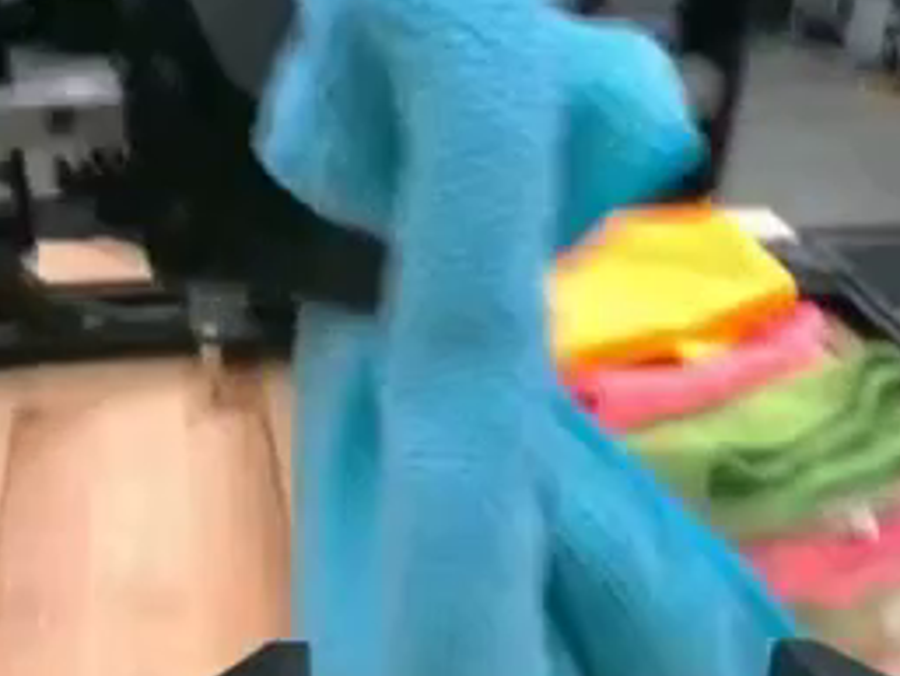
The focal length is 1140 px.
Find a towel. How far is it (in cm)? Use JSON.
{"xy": [814, 446], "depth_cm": 44.6}
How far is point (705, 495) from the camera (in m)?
0.426
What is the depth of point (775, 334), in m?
0.518
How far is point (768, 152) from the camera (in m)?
3.884
